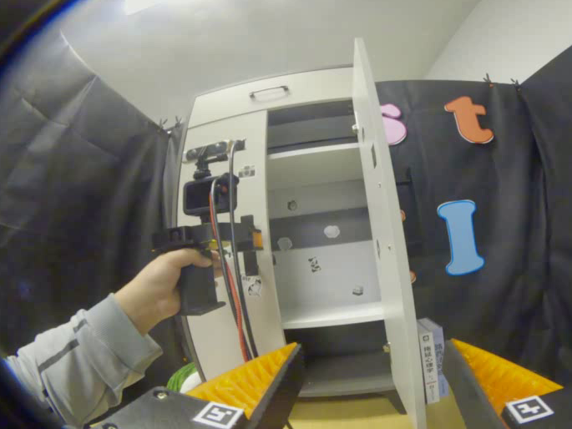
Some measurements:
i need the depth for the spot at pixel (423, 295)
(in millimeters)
About 832mm
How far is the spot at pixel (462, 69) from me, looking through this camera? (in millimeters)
About 1401mm
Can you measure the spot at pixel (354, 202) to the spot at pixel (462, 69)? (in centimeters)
About 164.0cm
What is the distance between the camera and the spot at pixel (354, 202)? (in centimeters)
About 88.2cm
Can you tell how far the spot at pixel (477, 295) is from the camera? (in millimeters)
About 755mm
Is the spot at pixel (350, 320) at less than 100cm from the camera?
Yes
